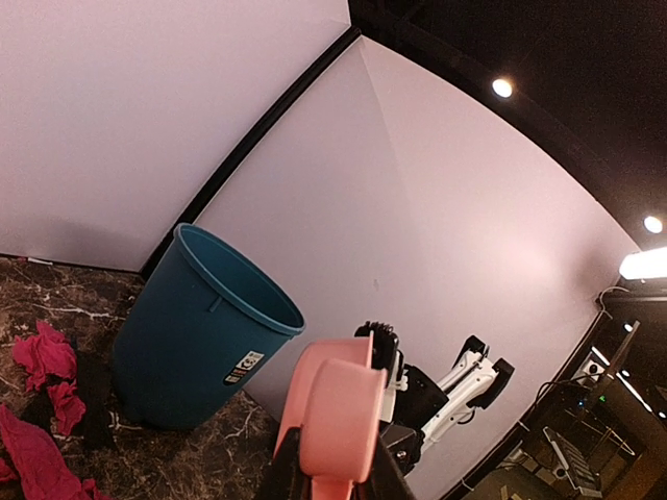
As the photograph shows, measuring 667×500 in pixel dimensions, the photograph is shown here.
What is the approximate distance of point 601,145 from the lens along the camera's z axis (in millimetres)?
1994

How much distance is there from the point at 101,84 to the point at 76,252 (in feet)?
1.25

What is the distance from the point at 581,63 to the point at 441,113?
6.613 ft

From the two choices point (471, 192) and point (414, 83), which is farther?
point (414, 83)

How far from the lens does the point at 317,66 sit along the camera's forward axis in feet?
3.02

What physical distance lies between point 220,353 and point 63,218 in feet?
1.52

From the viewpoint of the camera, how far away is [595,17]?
1513 mm

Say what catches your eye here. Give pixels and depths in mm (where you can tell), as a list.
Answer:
- table [64,297]: 540 mm
- blue bin [198,332]: 416 mm
- dustpan [334,411]

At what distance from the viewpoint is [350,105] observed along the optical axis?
90.5 cm

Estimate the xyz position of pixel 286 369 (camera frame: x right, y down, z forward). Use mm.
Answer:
(-96, 292, 850)

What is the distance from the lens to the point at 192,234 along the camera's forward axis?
1.780ft

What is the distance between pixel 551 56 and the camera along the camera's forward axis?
194.8 cm

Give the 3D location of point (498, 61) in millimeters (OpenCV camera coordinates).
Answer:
(1327, -1444, 2244)

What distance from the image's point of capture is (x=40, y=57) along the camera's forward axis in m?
0.35

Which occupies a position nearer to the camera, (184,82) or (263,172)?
(184,82)

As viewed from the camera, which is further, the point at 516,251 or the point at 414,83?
the point at 414,83

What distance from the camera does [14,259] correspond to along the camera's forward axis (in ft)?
1.59

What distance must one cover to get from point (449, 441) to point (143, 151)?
968mm
